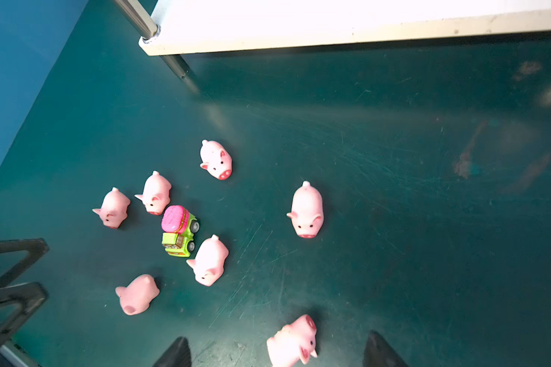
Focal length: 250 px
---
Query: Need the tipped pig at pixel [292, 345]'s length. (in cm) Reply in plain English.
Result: Maybe 4.2 centimeters.
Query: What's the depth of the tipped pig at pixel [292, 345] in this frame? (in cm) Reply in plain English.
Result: It's roughly 20.5 centimeters from the lens.
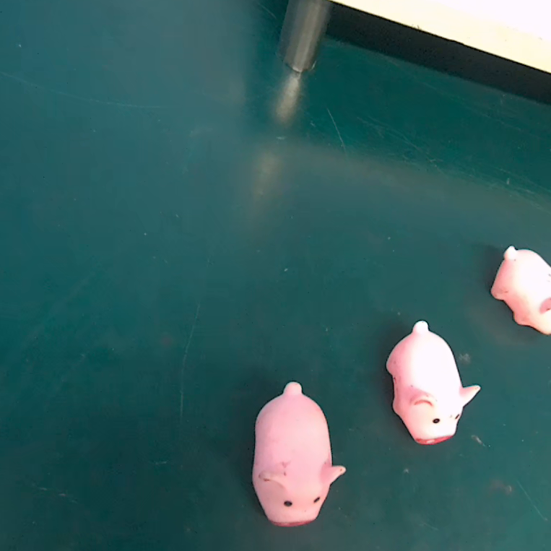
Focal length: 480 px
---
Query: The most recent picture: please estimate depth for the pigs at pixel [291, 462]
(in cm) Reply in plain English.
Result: 18.0 centimeters or so.
